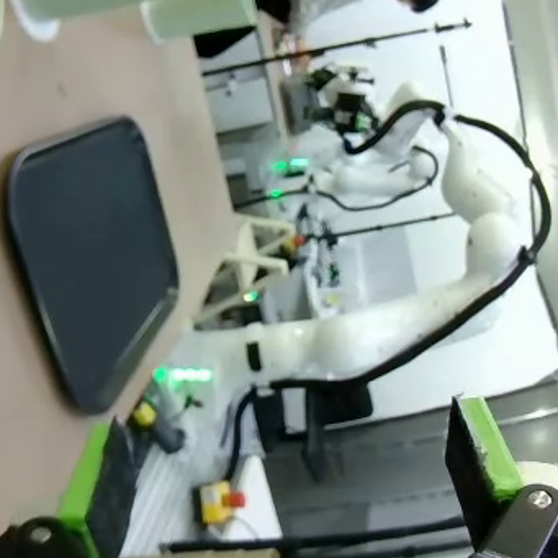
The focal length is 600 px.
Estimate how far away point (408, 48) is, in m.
3.172
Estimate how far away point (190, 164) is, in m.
1.008
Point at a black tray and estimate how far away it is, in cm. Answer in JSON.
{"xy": [84, 207], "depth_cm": 61.5}
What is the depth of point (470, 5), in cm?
323.3
